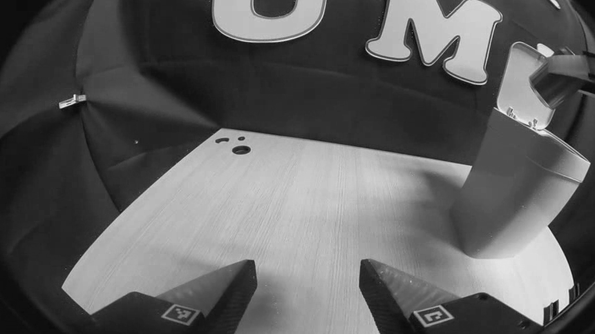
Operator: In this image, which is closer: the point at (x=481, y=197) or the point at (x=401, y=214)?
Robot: The point at (x=481, y=197)
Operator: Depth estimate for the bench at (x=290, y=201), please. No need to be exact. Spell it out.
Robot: Eighteen inches
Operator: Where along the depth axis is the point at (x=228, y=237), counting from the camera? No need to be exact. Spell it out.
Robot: Fourteen inches
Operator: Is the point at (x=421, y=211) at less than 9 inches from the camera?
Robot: No
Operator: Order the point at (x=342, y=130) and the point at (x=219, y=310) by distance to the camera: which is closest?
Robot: The point at (x=219, y=310)
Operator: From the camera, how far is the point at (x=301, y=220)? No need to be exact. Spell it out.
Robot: Sixteen inches
